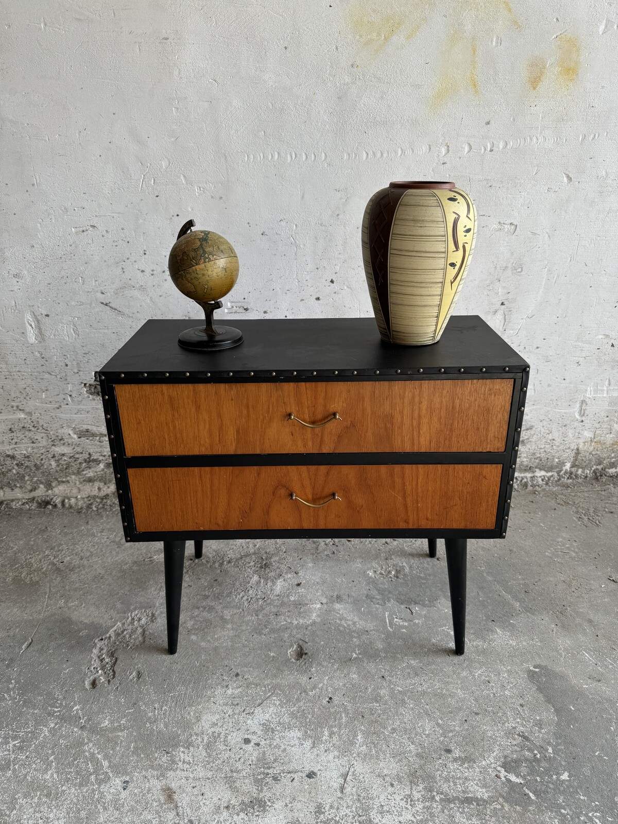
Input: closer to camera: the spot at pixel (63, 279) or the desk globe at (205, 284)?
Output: desk globe at (205, 284)
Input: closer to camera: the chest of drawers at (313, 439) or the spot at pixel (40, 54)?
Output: chest of drawers at (313, 439)
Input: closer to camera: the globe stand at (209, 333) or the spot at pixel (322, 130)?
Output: globe stand at (209, 333)
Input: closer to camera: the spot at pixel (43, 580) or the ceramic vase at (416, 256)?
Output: ceramic vase at (416, 256)
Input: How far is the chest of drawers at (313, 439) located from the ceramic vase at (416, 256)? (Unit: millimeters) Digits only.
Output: 381
